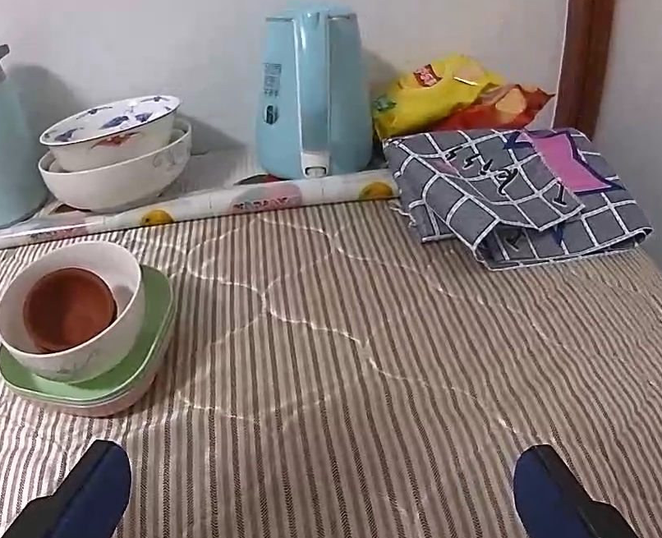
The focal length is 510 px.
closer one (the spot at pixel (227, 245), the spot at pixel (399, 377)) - The spot at pixel (399, 377).
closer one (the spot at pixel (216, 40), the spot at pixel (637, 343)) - The spot at pixel (637, 343).
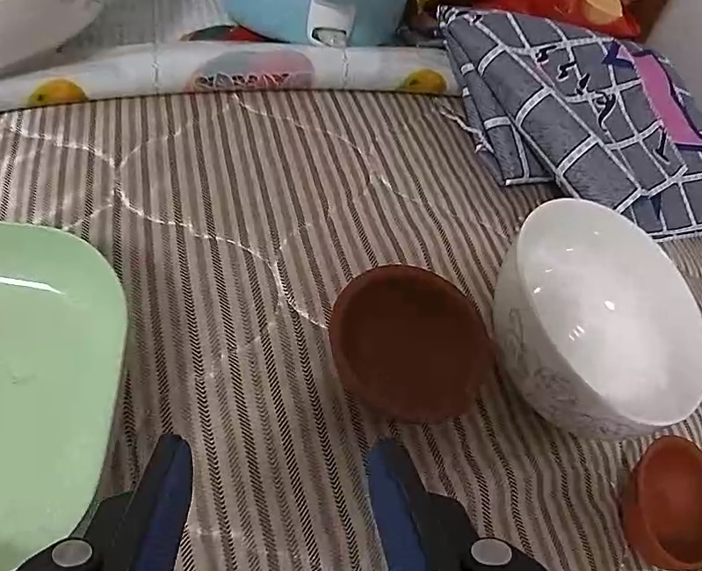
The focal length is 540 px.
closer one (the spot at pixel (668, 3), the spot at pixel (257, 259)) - The spot at pixel (257, 259).
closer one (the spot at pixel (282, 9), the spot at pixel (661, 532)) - The spot at pixel (661, 532).
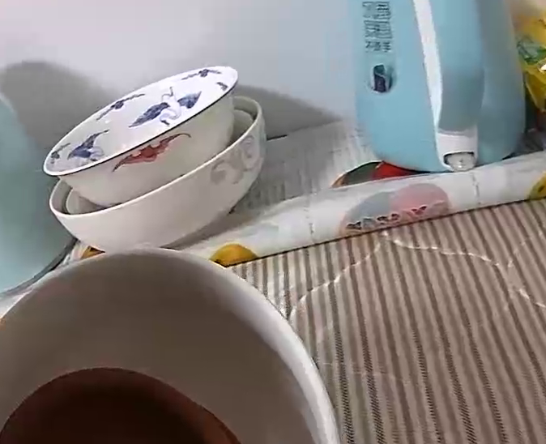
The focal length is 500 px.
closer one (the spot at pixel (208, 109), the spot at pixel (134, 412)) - The spot at pixel (134, 412).
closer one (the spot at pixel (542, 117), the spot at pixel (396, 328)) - The spot at pixel (396, 328).
